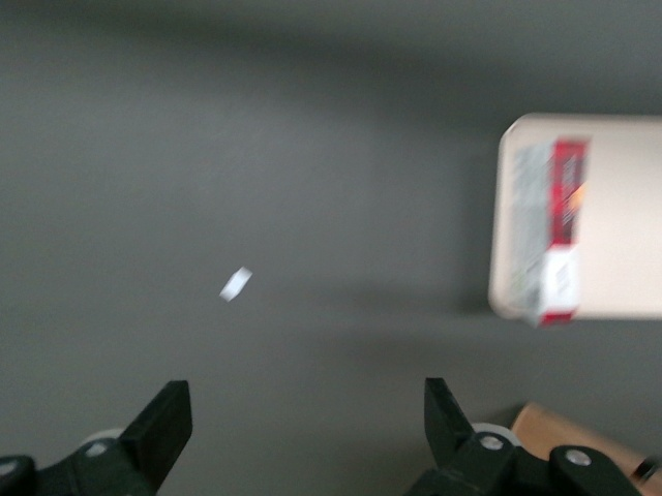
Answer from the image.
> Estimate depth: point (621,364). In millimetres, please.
Around 578 millimetres.
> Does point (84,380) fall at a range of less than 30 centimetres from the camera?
no
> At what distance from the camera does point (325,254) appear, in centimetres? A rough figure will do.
About 54 centimetres from the camera.
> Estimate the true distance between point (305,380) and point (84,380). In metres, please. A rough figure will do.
Roughly 0.31 metres in a straight line.
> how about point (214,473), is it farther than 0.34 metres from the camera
yes
